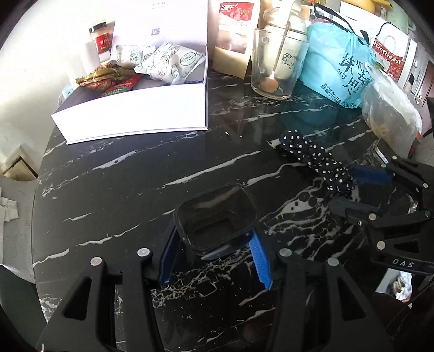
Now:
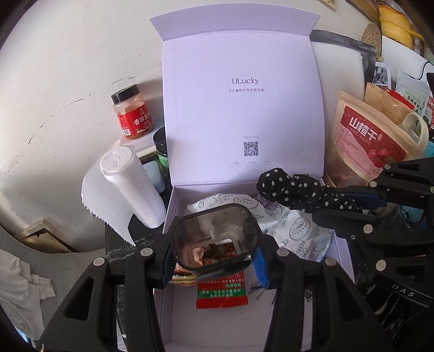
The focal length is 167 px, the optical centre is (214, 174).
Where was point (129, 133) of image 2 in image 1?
[95, 50]
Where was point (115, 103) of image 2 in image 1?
[90, 33]
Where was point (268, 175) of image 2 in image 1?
moved
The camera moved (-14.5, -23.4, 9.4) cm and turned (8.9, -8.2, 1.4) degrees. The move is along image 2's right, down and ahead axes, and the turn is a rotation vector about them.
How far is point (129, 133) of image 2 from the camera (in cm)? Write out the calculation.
Match in image 1: (95, 50)
Lens distortion: too large to triangulate
Estimated depth: about 31.2 cm
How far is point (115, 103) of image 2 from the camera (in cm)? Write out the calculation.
Match in image 1: (90, 33)
Lens distortion: too large to triangulate
Estimated depth: about 27.3 cm
